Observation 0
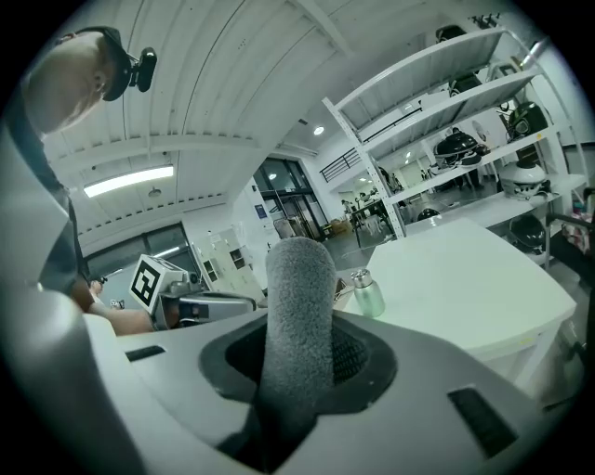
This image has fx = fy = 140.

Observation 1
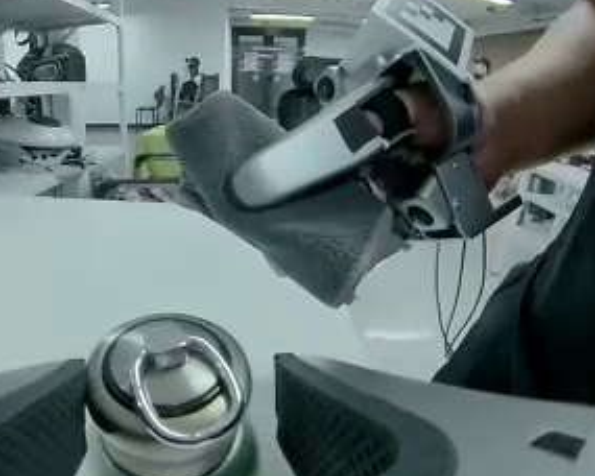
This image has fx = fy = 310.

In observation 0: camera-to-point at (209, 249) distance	2.50 m
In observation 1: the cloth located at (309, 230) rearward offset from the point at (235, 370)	0.07 m
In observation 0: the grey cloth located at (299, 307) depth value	0.07 m
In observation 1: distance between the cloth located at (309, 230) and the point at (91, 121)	5.83 m
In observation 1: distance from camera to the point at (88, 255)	0.35 m
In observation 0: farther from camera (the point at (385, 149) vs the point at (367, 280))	The point at (385, 149)
